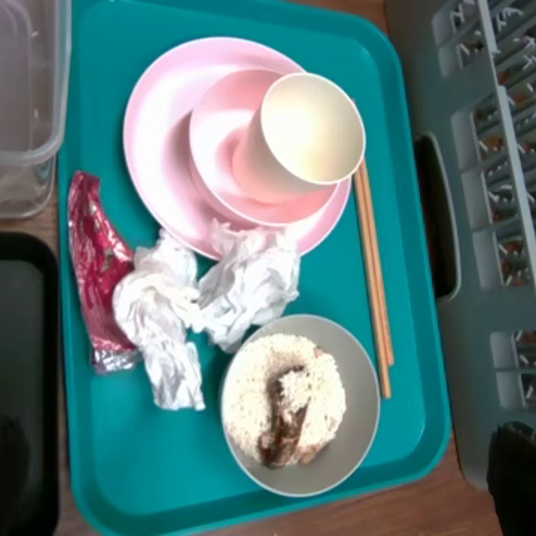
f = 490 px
If I'm looking through this camera, how far away is the white cup? (Unit: centimeters)

32.5

Want to know: the red wrapper or the pink bowl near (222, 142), nearer the gripper tips?

red wrapper

Lining up with the white cup — what's the left/right and up/down move for the gripper? (Unit: centimeters)

right by 3.5 / up by 1.5

